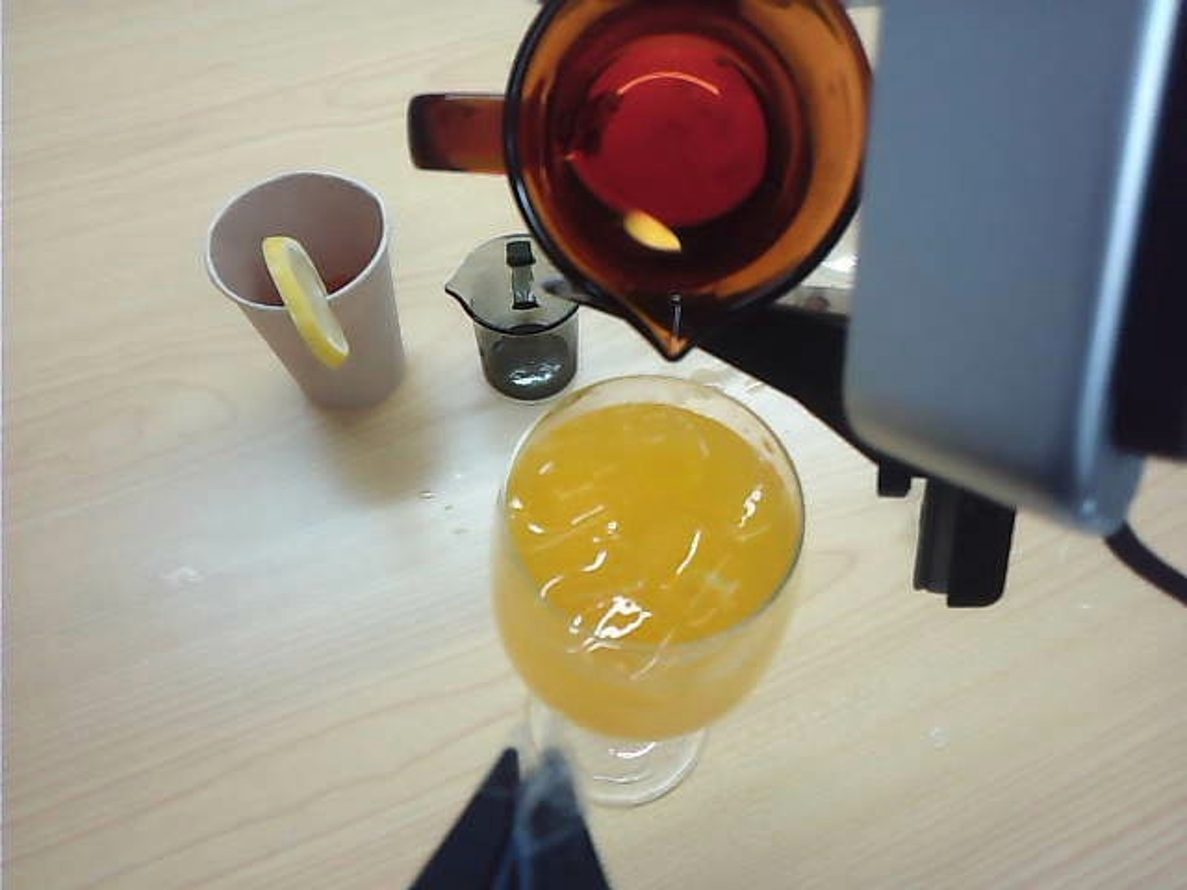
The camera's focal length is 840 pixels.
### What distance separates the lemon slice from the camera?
30.5 centimeters

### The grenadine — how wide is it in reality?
3.4 centimeters

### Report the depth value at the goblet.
16.8 centimeters

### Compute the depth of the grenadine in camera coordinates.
15.5 centimeters

